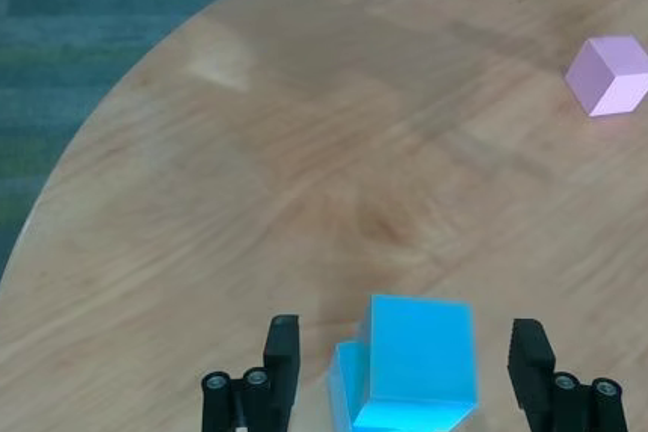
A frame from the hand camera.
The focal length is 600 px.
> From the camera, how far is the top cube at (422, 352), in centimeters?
The top cube at (422, 352) sits about 16.0 cm away.
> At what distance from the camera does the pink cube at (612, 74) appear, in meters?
Roughly 0.304 m from the viewpoint.
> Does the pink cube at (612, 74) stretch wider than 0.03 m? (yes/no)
Yes.
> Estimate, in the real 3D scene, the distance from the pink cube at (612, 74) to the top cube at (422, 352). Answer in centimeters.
Somewhere around 20.8 cm.
